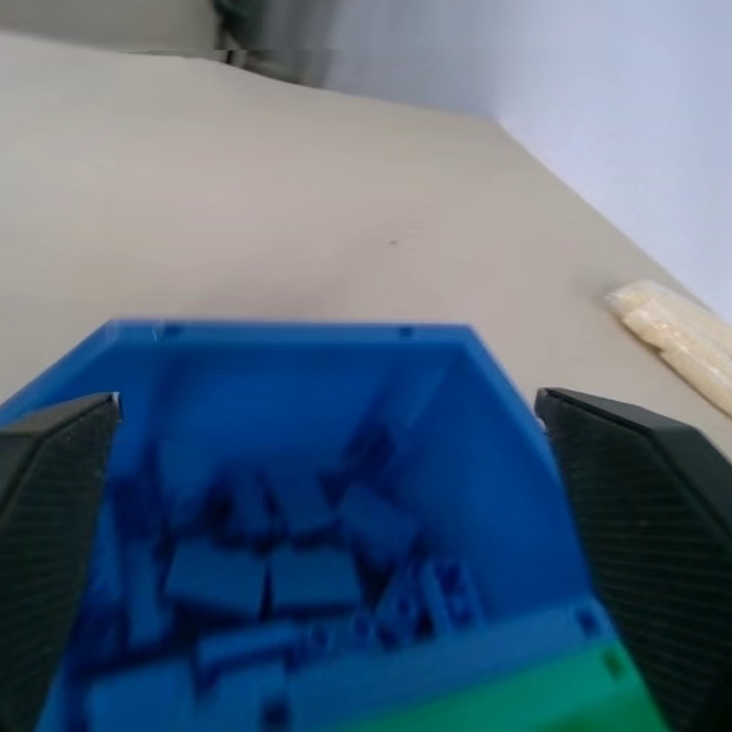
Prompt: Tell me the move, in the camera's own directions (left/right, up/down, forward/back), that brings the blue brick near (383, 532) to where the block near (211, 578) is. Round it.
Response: 6 cm left, then 1 cm down, then 3 cm back

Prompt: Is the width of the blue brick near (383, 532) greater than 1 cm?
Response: Yep

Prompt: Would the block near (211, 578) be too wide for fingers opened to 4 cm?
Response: Nope

